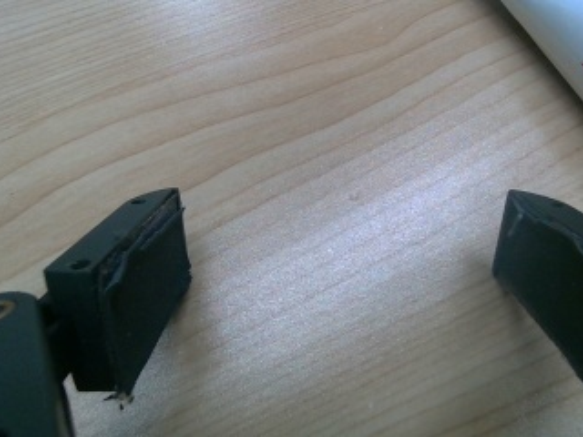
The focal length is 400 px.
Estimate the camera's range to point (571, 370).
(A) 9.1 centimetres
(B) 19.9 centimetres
A
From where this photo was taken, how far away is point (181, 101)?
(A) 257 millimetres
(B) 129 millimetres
B
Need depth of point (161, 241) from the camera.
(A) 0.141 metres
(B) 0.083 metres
B
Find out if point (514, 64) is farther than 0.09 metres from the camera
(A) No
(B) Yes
B
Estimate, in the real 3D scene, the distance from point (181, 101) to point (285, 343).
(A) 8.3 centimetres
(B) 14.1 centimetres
A
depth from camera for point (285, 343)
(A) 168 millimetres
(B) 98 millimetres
B
